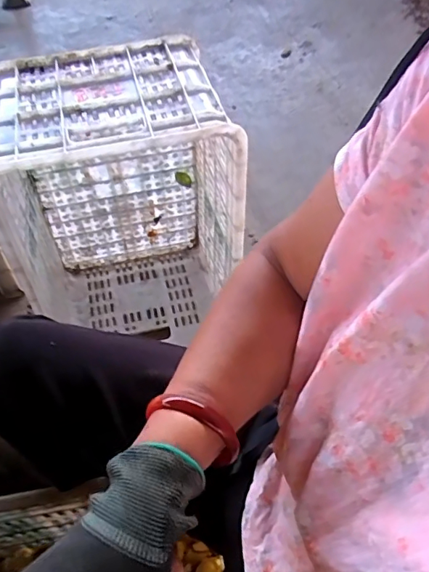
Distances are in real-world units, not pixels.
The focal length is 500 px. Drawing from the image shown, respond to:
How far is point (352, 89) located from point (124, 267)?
0.941 meters

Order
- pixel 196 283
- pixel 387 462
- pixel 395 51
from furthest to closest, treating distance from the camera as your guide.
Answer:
1. pixel 395 51
2. pixel 196 283
3. pixel 387 462

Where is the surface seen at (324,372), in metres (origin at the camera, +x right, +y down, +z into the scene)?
(0.066, 0.052, 0.300)

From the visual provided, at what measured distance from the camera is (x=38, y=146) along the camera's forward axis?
62.6cm

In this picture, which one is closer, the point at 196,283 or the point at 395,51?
the point at 196,283

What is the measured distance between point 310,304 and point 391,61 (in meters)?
1.597

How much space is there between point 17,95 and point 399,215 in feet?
2.041

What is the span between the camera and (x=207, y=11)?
6.032 ft

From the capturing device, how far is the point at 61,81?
0.717 meters

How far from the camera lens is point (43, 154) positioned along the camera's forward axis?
606 millimetres

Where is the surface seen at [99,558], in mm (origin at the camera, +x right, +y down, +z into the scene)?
(-58, 138, 245)

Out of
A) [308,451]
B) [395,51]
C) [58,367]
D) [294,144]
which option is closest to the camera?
[308,451]

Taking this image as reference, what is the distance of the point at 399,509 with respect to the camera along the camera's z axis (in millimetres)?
265

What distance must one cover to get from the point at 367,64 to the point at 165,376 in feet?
4.831

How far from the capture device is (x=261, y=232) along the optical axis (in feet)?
3.913

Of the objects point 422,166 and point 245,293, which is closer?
point 422,166

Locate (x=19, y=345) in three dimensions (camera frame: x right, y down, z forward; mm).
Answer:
(-188, 58, 466)

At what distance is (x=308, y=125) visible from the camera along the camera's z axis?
1452 millimetres

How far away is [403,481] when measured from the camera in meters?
0.269

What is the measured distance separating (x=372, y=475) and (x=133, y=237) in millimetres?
871

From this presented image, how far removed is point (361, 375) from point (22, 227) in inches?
24.73

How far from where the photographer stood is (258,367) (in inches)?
13.44
